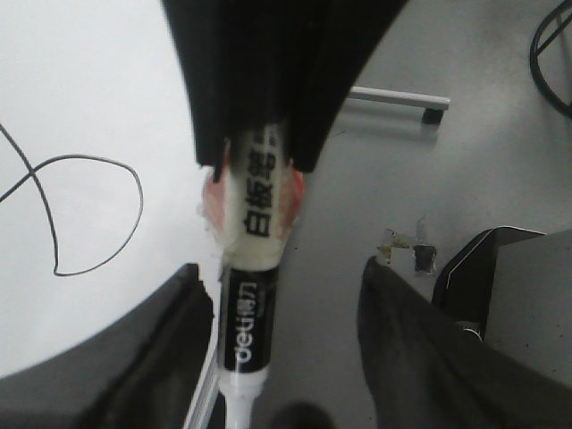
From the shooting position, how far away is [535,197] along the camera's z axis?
1.104m

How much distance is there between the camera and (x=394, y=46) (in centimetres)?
142.3

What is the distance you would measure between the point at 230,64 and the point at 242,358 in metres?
0.067

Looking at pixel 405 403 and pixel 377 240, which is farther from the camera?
pixel 377 240

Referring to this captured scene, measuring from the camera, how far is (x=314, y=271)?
1124 millimetres

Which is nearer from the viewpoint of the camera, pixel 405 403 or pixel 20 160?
pixel 405 403

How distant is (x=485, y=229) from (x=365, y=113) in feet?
1.560

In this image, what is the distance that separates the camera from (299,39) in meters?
0.077

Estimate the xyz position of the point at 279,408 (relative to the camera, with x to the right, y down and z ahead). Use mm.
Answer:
(-17, 483, 994)

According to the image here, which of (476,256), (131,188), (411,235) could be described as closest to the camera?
(131,188)

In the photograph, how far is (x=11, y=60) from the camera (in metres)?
0.288

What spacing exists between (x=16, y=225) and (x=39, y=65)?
108 millimetres

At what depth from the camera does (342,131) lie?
1.311 meters

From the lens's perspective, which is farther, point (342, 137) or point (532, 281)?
point (342, 137)

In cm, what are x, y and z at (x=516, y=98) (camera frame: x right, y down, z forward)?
(64.6, -27.0, 124.6)

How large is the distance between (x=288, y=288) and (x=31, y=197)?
0.872 metres

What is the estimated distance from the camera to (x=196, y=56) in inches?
3.07

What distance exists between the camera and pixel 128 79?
1.111ft

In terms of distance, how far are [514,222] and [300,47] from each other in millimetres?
1152

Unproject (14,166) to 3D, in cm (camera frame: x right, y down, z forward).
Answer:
(-17.9, -1.8, 29.1)

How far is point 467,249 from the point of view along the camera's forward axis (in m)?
1.000

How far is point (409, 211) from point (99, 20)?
960mm

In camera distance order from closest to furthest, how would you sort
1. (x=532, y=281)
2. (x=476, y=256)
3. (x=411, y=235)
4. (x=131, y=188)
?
(x=131, y=188) → (x=532, y=281) → (x=476, y=256) → (x=411, y=235)
